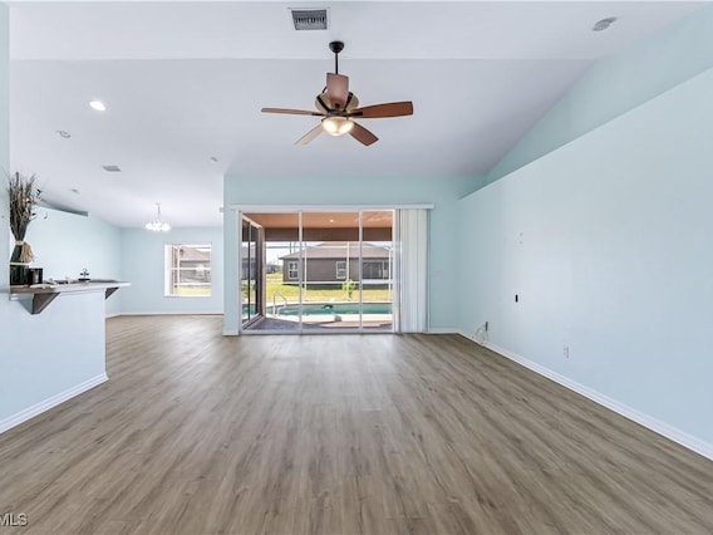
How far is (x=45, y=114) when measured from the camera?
15.2 feet

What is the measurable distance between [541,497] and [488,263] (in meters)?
4.04

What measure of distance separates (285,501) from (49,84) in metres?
5.09

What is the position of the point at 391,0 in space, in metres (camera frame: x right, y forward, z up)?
(0.26, 2.79, 2.03)

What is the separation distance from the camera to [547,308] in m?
4.27

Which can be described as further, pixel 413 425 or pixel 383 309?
pixel 383 309

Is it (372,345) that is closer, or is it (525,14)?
(525,14)

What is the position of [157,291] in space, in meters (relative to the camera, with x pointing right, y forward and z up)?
(-5.30, 9.50, -0.65)

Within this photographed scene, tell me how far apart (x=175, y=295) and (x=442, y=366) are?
7.80m

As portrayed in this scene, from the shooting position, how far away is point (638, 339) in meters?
3.08

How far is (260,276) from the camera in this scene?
8.07 m

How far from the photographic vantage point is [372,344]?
19.2 feet

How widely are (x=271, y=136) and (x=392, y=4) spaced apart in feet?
9.61

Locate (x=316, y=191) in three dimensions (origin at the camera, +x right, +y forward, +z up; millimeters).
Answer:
(-736, 6684, 1393)

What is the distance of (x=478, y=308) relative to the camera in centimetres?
604

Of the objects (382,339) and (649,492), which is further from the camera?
(382,339)

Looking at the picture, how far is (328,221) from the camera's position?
748cm

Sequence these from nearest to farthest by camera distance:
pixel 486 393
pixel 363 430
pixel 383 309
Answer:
pixel 363 430
pixel 486 393
pixel 383 309

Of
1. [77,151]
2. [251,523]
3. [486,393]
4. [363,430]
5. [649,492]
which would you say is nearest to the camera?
[251,523]

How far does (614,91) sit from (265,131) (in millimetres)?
4251

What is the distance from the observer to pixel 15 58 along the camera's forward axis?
11.8ft

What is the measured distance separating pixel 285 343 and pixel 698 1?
5.94m

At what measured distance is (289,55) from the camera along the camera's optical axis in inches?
139
